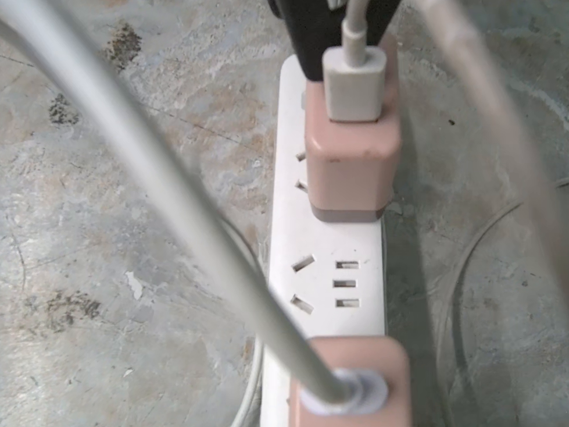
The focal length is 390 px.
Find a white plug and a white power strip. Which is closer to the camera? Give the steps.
White plug: pixel (354, 66), depth ≈ 8.6 cm
White power strip: pixel (327, 259), depth ≈ 12.9 cm
Compare the depths: 8.6 < 12.9
Closer to the camera: white plug
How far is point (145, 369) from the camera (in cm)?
15.4
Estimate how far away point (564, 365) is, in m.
0.172
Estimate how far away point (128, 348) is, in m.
0.155
